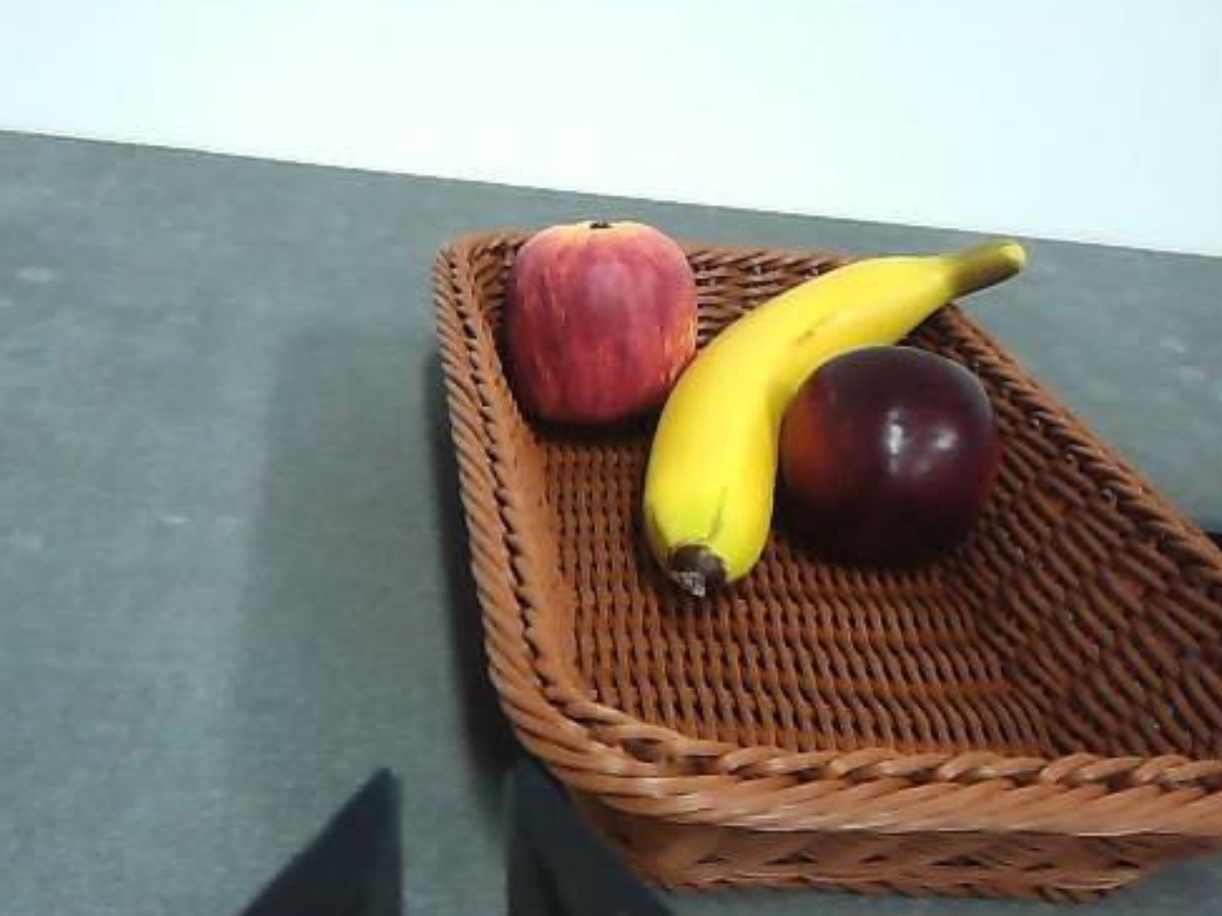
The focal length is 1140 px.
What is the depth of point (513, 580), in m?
0.252
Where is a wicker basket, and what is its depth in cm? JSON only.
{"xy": [839, 789], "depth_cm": 20.7}
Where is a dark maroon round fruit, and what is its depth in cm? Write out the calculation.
Pixel: (889, 447)
Edges: (889, 347), (889, 563)
Span in the image = 563 - 347 = 216 px
Real span ≈ 6.7 cm
Depth = focal length * real span / span in the image = 1140 * 6.7 / 216 = 35.4 cm
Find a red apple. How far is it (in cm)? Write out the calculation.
Pixel: (600, 319)
Edges: (596, 225), (605, 423)
Span in the image = sqrt((605 - 596)^2 + (423 - 225)^2) = 198 px
Real span ≈ 6.8 cm
Depth = focal length * real span / span in the image = 1140 * 6.8 / 198 = 39.2 cm
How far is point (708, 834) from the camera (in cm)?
22.7
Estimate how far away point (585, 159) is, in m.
0.705
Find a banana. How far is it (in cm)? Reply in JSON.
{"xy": [764, 392], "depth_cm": 36.8}
